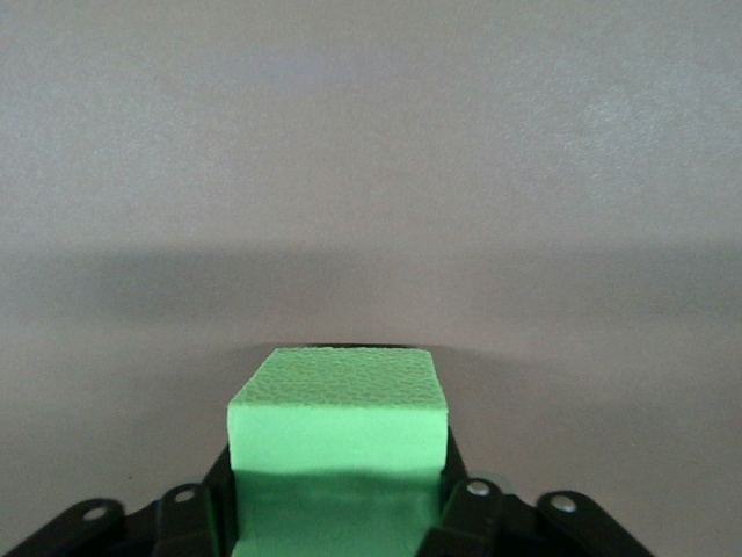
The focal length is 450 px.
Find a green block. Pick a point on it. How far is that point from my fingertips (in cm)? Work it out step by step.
Where the fingertips would meet: at (344, 443), depth: about 16.4 cm
Green block: at (339, 429), depth: about 12.3 cm
Forward = object depth - fingertip depth = 12.3 - 16.4 = -4.1 cm
Right of the fingertips: about 0.1 cm
Down from the fingertips: about -1.9 cm
Straight-line distance = sqrt(forward^2 + right^2 + down^2) = sqrt((-4.1)^2 + 0.1^2 + (-1.9)^2) = 4.5 cm
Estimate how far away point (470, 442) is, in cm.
19.6
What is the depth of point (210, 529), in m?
0.10
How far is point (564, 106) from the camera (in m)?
0.17
